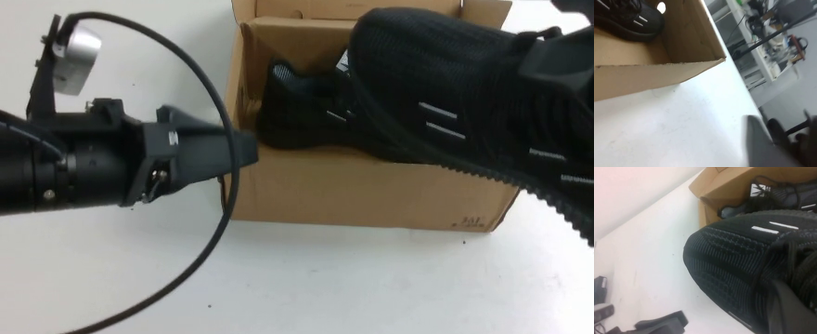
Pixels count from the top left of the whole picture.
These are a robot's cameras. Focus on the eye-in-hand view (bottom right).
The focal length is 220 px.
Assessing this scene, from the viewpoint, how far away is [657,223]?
849 millimetres

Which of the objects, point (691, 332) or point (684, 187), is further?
point (684, 187)

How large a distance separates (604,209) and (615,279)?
29.1cm

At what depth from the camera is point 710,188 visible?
545mm

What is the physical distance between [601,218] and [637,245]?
0.23 metres

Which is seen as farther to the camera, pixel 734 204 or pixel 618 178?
pixel 618 178

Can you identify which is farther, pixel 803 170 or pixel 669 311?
pixel 669 311

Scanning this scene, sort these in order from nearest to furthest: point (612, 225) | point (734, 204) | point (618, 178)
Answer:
1. point (734, 204)
2. point (618, 178)
3. point (612, 225)

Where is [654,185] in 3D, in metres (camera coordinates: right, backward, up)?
(-0.190, -0.835, 0.246)

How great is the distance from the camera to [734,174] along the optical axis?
1.677 feet

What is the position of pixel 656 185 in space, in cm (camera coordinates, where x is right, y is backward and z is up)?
(-18.3, -83.7, 24.6)

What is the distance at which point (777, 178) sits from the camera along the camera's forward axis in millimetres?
497

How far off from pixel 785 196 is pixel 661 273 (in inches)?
17.94

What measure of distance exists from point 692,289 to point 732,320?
0.515 feet

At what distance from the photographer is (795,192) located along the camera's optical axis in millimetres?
457

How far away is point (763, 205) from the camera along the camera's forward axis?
47.4cm

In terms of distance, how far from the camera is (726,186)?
20.21 inches

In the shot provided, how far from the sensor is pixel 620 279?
2.869ft

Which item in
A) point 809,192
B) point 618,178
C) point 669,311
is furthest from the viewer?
point 618,178

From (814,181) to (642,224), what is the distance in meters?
0.66

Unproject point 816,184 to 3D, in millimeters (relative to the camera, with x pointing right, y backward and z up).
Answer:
(223, -453, 132)

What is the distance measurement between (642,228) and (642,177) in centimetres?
20.8

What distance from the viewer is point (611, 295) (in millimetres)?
872
